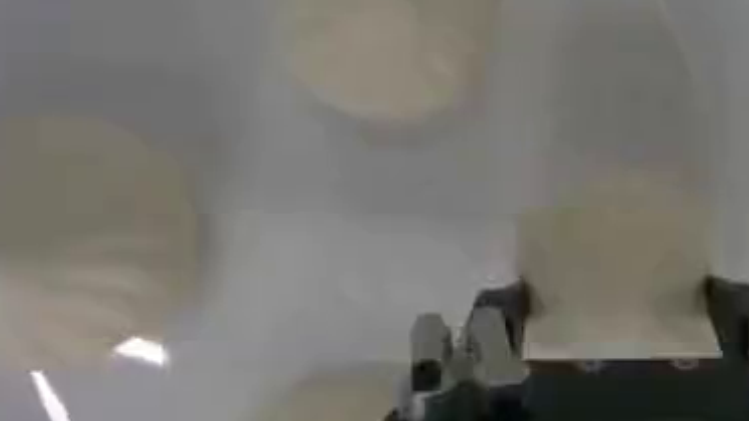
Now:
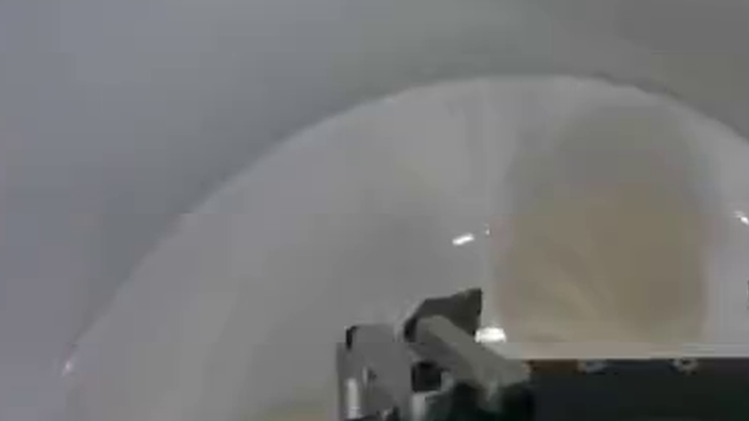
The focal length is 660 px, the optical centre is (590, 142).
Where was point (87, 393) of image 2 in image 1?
out of view
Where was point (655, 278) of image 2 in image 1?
[452, 3]
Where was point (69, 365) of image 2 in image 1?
out of view
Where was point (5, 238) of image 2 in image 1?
out of view
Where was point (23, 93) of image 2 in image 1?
out of view
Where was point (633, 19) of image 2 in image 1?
out of view
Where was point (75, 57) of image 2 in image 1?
out of view
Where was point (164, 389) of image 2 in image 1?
out of view
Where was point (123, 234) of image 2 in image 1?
out of view
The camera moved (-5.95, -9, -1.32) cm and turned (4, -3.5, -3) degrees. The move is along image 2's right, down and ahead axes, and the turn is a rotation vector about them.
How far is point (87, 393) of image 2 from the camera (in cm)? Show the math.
Same point in image 1: out of view, so can't triangulate
Depth ≈ 20.7 cm
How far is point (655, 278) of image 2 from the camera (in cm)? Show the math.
Same point in image 1: (452, 3)
Lens distortion: small
Without the rotation = (452, 3) rotated by (-4, 3.5, 3) degrees = (501, 46)
Parallax in y = 46 − 278 = -232 px
Pixels from centre = 46 − 142 = -96 px
Depth = (focal length × move down − pixels from centre × move ahead) / parallax = (660 × (-9) − (-96) × (-1.32)) / (-232) = (-5940 − 126.72) / (-232) = -6066.72 / (-232) = 26.1 cm
